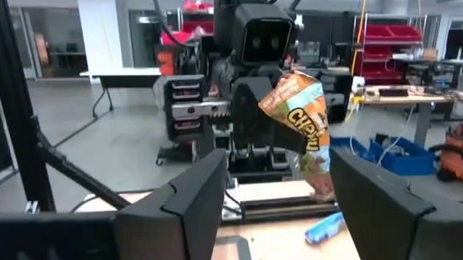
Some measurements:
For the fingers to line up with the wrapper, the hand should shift 0.6 inches right.
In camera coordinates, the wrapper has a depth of 6.6 inches.
